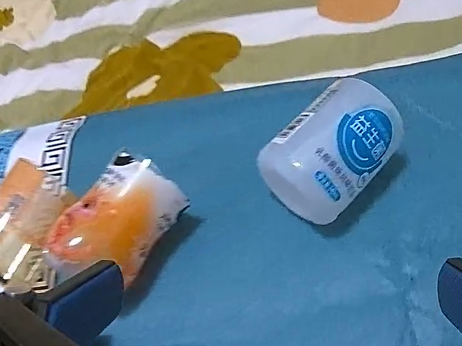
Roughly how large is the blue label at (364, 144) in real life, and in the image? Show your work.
Actual size ≈ 3.7 cm
Edges: (364, 108), (364, 173)
Size in the image = 173 − 108 = 65 px
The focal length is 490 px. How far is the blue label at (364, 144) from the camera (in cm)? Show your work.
Depth = focal length × actual size / size in the image = 490 × 3.7 / 65 = 27.9 cm
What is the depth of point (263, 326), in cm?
27.3
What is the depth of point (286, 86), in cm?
38.9
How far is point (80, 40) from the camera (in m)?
0.76
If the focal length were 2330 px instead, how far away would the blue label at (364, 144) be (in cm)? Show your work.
Depth = focal length × actual size / size in the image = 2330 × 3.7 / 65 = 132.6 cm
